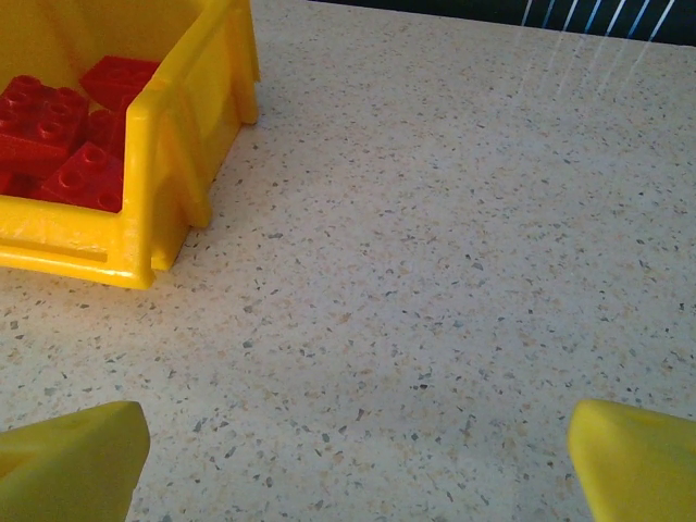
- the orange-yellow bin located at <164, 141> offset from the gripper tips along pointing direction: 0.10 m
- the orange-yellow bin located at <164, 141> lateral offset from jaws: left: 0.08 m
- the orange-yellow bin located at <164, 141> up/down offset (gripper frame): up: 0.04 m
